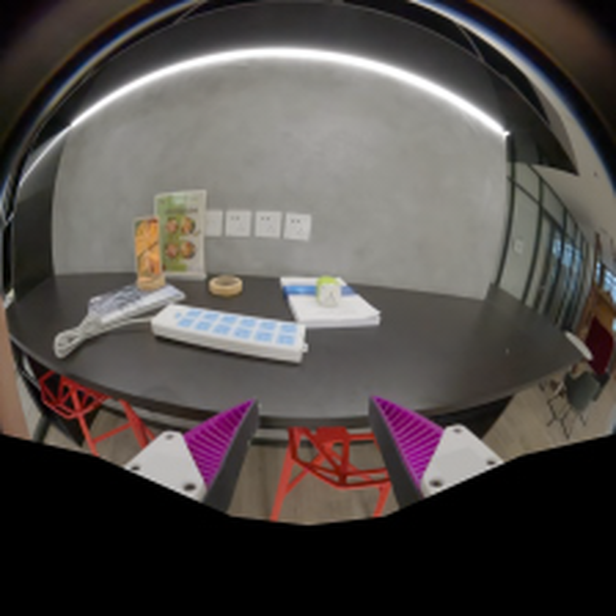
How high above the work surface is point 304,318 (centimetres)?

It's 2.0 cm up.

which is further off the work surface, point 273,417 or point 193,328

Point 193,328 is higher.

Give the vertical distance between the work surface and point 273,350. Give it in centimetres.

It's 2.2 cm up.

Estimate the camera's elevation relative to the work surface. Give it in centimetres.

It's 27.9 cm up.

